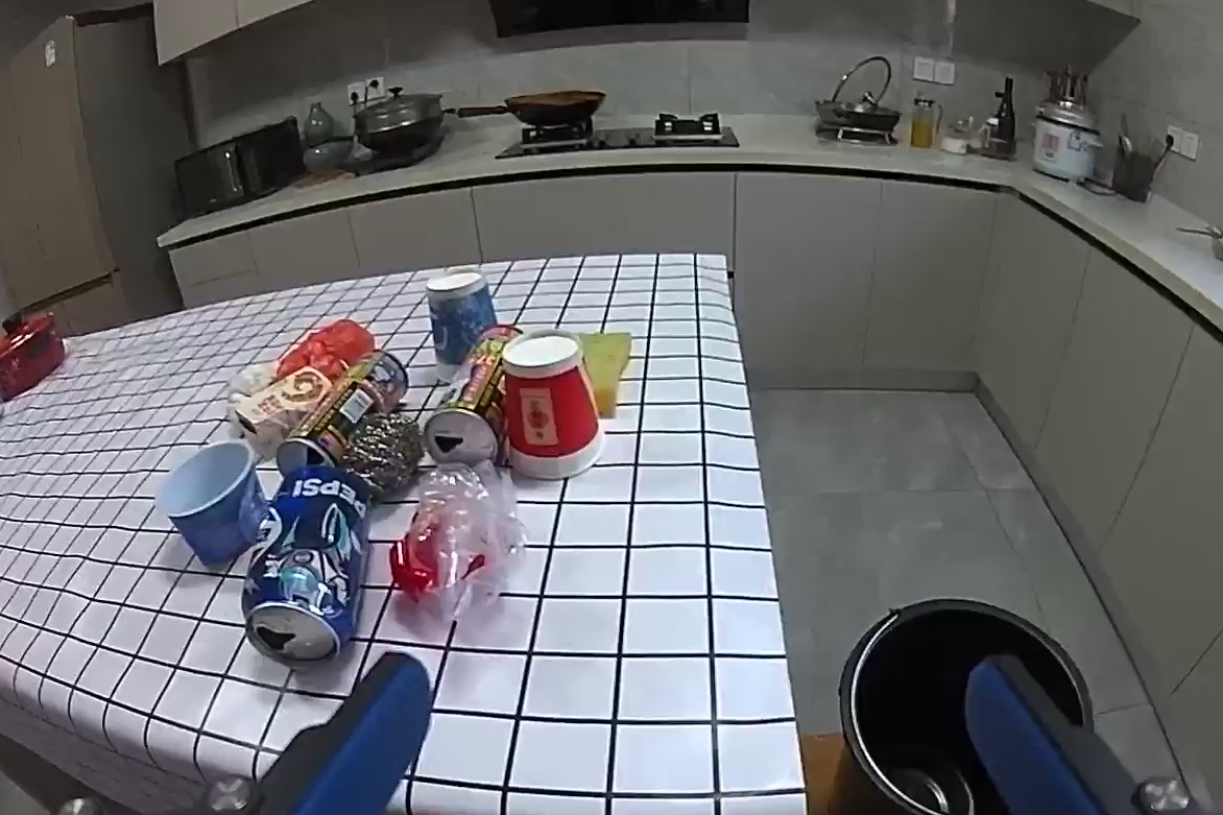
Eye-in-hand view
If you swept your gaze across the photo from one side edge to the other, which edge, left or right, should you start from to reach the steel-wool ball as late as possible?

right

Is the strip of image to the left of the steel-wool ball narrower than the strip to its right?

yes

